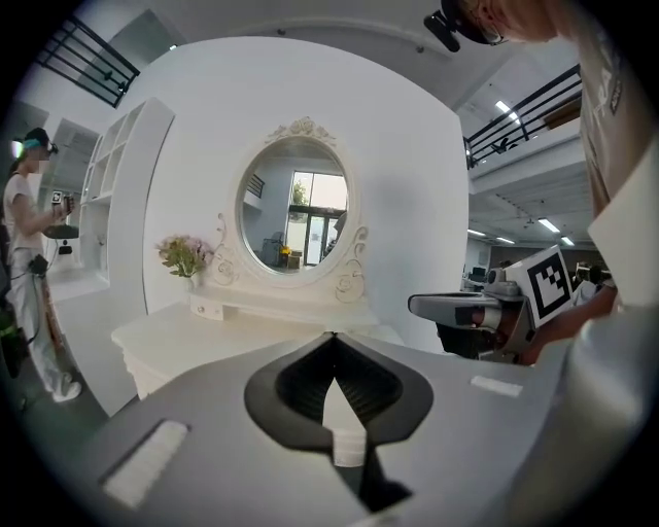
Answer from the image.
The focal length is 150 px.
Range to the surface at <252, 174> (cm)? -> 56.9
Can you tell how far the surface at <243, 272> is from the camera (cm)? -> 58.1
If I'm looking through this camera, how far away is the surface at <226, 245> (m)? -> 0.562
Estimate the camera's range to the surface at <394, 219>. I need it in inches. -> 24.0
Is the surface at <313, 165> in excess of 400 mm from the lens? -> yes
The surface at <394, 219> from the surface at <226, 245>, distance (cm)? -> 70.2
